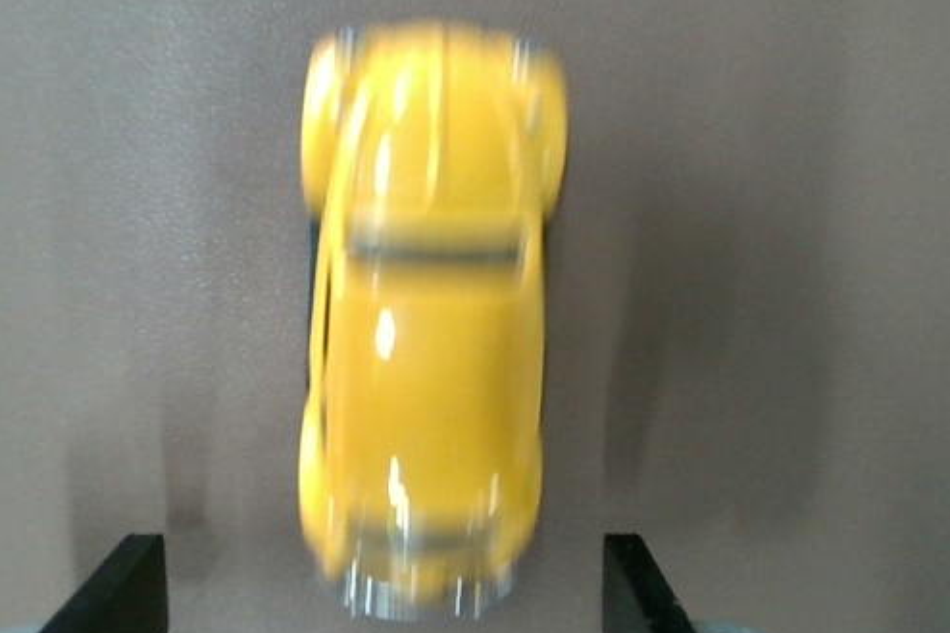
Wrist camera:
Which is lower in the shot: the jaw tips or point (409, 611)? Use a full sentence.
Point (409, 611) is lower in the shot.

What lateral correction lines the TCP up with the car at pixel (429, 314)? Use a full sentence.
To line the gripper up with the car at pixel (429, 314), it needs to move 10 millimetres right.

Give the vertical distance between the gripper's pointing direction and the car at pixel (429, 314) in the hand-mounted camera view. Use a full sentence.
In the tool frame, the up-or-down offset from the tool line to the car at pixel (429, 314) is 58 millimetres up.

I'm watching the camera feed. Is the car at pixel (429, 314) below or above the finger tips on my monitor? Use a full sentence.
The car at pixel (429, 314) appears above the finger tips in the image.

